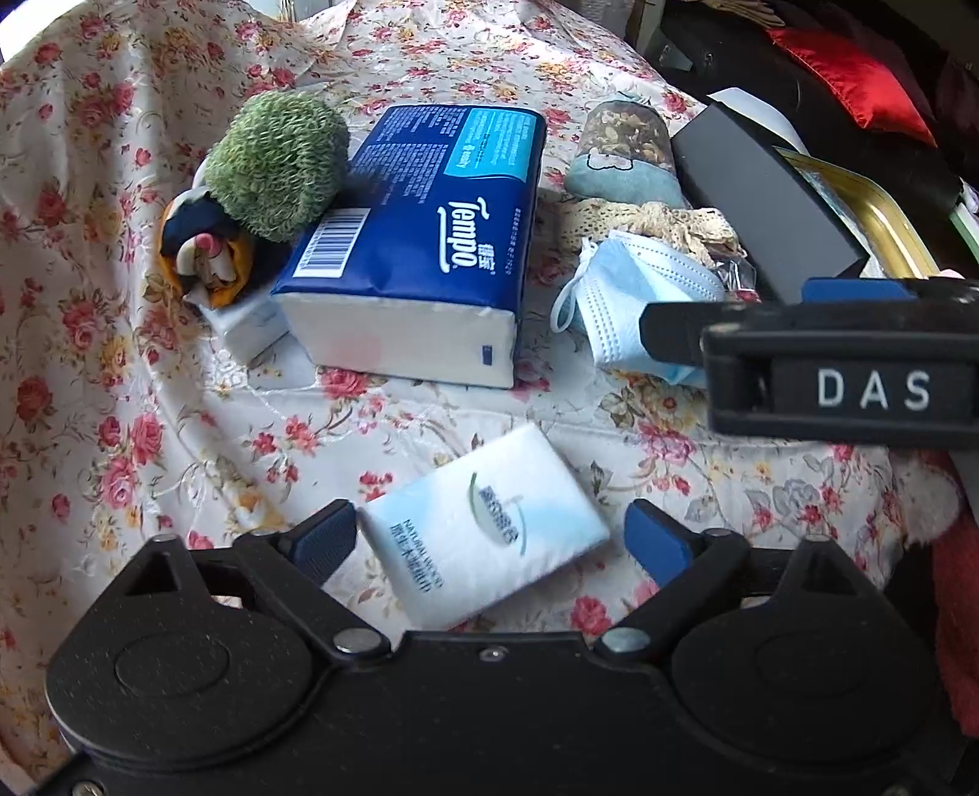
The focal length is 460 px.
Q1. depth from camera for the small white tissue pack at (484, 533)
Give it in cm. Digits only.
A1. 13.6

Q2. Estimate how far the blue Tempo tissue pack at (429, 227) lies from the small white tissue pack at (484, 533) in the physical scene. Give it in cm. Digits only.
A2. 11.2

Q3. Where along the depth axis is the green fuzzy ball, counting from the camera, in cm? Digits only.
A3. 13.7

